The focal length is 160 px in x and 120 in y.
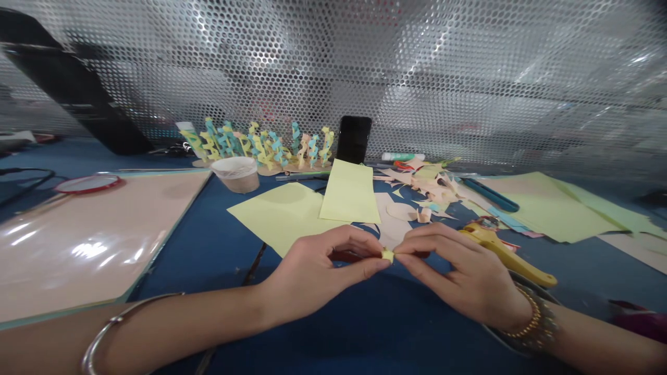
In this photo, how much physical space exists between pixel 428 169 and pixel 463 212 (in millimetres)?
161

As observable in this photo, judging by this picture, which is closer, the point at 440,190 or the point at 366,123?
the point at 440,190

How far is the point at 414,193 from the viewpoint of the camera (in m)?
0.37

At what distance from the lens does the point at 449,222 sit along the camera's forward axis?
0.29 metres

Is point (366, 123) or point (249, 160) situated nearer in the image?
point (249, 160)

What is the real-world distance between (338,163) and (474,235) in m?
0.31

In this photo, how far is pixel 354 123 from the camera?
15.78 inches

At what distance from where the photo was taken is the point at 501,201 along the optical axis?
34.6 cm

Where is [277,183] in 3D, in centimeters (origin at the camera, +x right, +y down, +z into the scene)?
(-13.1, -1.0, 36.4)

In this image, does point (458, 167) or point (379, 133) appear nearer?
point (379, 133)

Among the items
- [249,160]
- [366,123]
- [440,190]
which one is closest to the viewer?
[249,160]

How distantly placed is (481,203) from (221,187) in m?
0.55

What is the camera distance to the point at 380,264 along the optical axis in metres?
0.15

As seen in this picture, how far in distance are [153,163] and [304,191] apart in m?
0.43

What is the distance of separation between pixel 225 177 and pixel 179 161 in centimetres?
27.7

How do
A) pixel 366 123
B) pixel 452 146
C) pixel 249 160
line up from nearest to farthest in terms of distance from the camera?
pixel 249 160
pixel 366 123
pixel 452 146

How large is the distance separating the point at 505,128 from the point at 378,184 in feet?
1.30

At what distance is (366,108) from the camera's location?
0.38 metres

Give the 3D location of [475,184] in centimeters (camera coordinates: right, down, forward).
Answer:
(34.2, -0.8, 40.3)

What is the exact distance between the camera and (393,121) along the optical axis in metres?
0.41

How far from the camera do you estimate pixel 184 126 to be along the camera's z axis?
0.38m

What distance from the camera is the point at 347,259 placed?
18.4 cm

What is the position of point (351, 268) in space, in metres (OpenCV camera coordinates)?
(0.014, 0.096, 0.146)
